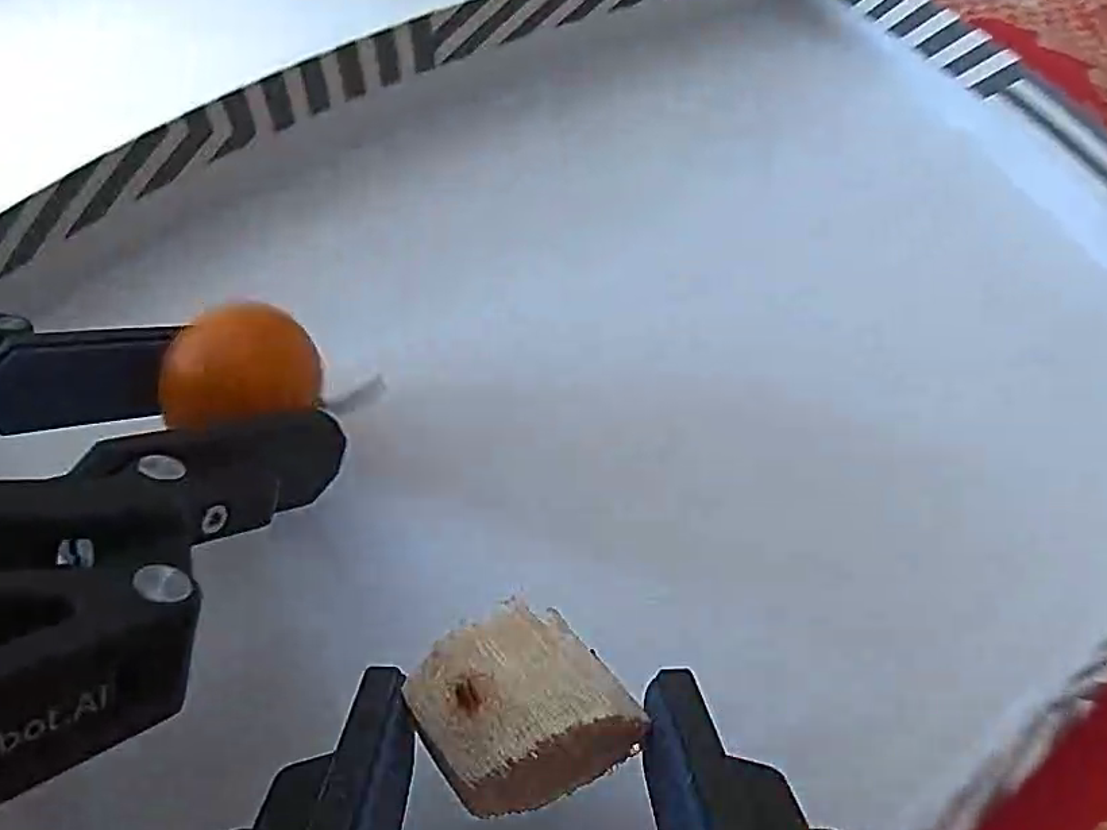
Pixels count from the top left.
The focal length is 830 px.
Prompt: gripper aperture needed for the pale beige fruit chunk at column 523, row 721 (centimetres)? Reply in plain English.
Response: 2.6 centimeters or so.

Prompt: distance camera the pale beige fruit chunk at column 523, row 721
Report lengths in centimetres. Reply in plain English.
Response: Approximately 10.2 centimeters.

